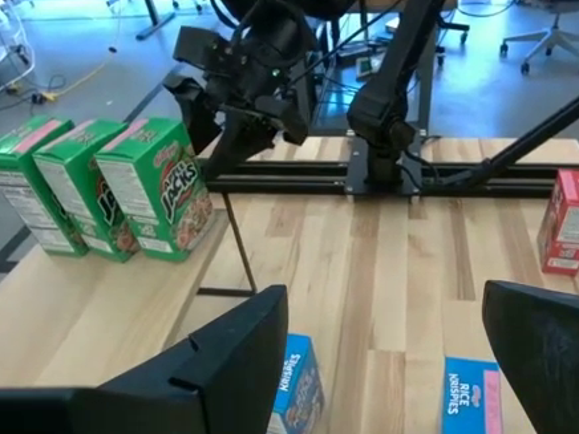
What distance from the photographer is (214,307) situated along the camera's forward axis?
1.915 feet

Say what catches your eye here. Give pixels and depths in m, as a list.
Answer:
- shelf [76,297]: 0.421 m

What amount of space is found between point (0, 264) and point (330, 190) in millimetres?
1906

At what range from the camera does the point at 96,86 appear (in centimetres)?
352.8

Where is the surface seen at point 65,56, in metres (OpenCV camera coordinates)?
(-1.990, -1.443, 4.160)

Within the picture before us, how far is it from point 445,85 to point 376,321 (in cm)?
280.4

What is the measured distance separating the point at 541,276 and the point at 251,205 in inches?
18.22

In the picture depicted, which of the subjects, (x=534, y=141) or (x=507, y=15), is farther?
(x=507, y=15)

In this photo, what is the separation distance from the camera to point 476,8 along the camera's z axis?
4029 mm

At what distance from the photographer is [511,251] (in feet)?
1.891

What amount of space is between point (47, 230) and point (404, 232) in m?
0.451

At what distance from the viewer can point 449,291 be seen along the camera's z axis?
541 mm

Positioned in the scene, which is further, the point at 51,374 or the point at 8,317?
the point at 8,317

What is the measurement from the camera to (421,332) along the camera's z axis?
1.642 feet

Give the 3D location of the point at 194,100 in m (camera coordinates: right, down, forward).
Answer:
(-0.098, -0.123, 0.471)

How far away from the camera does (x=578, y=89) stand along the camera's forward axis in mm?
2659

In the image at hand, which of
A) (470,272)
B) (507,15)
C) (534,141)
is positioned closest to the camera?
(470,272)

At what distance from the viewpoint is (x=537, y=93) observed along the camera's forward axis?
2695 millimetres
